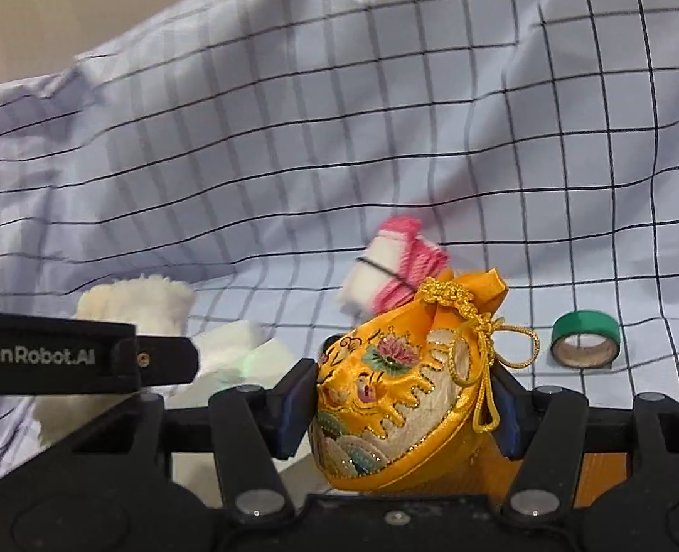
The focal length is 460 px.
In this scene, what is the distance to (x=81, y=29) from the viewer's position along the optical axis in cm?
37.9

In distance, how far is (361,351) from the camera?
0.12 metres

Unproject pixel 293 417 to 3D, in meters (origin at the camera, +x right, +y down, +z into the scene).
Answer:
(-0.011, 0.031, 0.100)

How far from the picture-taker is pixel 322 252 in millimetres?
431

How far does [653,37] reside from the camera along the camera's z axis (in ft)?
0.70

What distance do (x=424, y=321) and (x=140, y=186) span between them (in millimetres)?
347

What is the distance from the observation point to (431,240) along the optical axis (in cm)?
37.5

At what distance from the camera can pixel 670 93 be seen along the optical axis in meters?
0.23

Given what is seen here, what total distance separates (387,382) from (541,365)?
0.23m

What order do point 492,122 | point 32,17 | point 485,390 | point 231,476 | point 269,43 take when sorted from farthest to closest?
point 32,17 > point 269,43 > point 492,122 > point 485,390 > point 231,476

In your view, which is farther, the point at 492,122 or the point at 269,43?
the point at 269,43

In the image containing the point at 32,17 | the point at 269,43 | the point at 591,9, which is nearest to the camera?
the point at 591,9

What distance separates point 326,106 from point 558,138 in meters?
0.18

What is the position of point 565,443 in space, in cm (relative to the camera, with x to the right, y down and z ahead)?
(3.6, 2.8, 6.7)

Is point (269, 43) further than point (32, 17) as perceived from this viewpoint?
No

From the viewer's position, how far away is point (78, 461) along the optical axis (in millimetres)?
62

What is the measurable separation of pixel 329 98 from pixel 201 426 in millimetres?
310

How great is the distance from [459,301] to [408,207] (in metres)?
0.25

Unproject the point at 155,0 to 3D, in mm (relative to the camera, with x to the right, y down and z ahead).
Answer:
(-178, -247, 353)

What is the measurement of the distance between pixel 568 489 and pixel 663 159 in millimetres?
295

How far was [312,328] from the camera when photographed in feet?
1.27

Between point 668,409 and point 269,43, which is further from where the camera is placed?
point 269,43

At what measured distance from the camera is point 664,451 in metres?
0.06
